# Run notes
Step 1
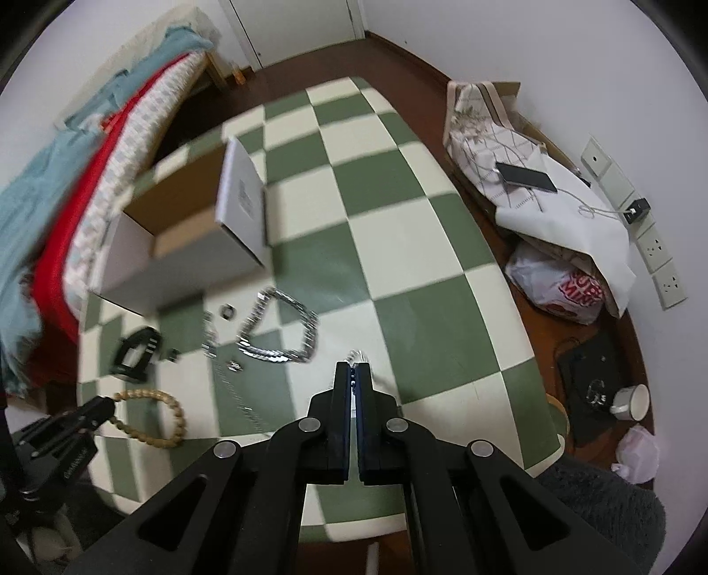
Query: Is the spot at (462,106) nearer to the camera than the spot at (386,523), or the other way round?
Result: the spot at (386,523)
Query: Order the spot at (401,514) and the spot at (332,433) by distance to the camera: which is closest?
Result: the spot at (332,433)
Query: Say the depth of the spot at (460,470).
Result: 6.1 cm
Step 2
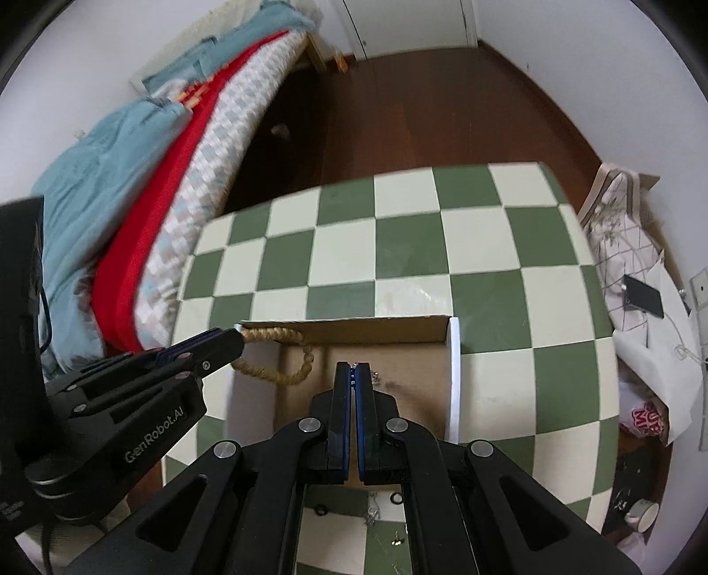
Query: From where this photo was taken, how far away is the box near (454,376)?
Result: 16.1 cm
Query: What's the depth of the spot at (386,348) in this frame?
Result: 25.2 cm
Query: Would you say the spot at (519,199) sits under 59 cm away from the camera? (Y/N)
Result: Y
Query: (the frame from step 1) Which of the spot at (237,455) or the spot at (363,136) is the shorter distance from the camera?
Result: the spot at (237,455)
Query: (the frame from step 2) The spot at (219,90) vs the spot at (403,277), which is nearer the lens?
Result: the spot at (403,277)
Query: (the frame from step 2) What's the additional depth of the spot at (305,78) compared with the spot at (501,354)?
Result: 132.3 cm
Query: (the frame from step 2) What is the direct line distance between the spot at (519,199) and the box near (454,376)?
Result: 23.5 cm
